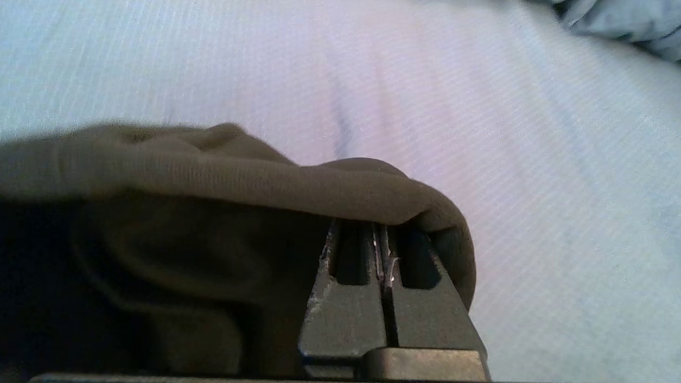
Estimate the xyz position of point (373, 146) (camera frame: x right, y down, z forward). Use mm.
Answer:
(29, -39, 304)

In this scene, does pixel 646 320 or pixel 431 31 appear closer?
pixel 646 320

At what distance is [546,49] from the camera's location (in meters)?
0.458

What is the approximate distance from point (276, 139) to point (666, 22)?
1.783 feet

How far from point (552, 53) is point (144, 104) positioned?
48.3 centimetres

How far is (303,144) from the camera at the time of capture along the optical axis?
11.27 inches

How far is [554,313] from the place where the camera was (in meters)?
0.268

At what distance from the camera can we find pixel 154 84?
11.01 inches

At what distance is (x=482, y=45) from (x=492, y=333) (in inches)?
13.31

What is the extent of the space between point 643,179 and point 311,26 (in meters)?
0.392

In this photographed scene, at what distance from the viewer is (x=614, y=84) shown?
1.489 ft

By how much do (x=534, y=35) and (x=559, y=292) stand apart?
14.07 inches

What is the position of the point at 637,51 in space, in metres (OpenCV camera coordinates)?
(0.449, -0.212, 0.523)

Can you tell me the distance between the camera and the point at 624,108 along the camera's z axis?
1.415 ft

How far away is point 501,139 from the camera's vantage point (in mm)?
349

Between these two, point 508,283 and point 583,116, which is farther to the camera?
point 583,116

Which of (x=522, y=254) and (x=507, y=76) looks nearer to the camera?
(x=522, y=254)

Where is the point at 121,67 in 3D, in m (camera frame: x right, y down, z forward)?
(-0.178, -0.101, 0.281)

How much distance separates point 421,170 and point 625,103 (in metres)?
0.332

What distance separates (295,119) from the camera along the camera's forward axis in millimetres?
297

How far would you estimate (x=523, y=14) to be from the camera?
494 millimetres
